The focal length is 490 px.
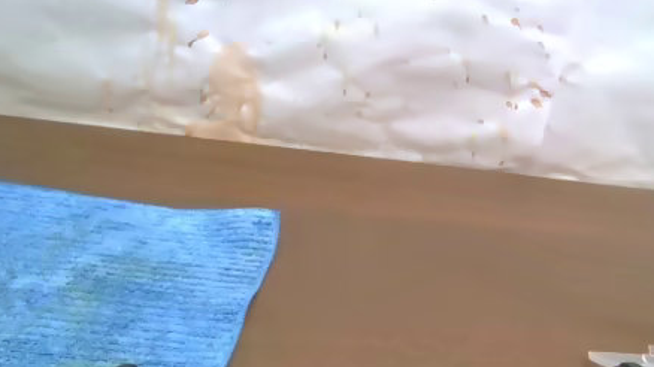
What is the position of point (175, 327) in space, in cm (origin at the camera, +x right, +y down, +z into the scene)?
(-10.1, 9.6, 32.6)

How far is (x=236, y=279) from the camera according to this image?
1.238 ft

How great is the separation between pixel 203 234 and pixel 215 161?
15.3 cm

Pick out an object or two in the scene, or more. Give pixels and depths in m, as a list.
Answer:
- wall (391, 36): 0.562 m

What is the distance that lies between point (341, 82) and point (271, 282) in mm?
290

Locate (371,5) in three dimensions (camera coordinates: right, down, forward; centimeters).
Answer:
(5.0, -19.8, 55.0)

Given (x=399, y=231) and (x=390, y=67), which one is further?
(x=390, y=67)

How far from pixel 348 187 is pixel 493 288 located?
19.9 centimetres

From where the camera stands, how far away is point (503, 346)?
337 mm

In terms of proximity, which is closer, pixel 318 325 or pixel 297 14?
pixel 318 325

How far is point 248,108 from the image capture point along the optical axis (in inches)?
23.75

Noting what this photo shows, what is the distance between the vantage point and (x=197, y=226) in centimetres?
43.6

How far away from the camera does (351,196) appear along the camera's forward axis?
1.700ft

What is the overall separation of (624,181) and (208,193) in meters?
0.53

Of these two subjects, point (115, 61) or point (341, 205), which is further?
point (115, 61)

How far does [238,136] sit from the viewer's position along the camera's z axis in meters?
0.62

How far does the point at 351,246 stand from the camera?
0.43 m

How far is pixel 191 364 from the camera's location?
0.982ft
